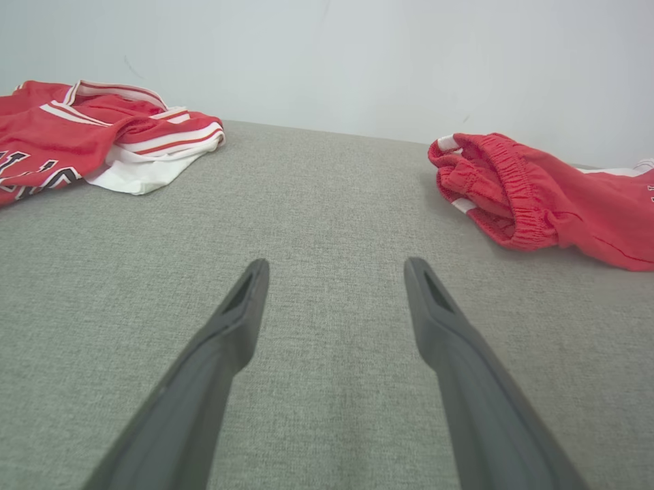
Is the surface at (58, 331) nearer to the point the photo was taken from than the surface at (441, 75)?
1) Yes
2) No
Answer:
1) Yes
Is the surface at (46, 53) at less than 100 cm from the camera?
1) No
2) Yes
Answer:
2) Yes
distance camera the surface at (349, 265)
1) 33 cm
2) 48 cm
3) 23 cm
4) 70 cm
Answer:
3) 23 cm
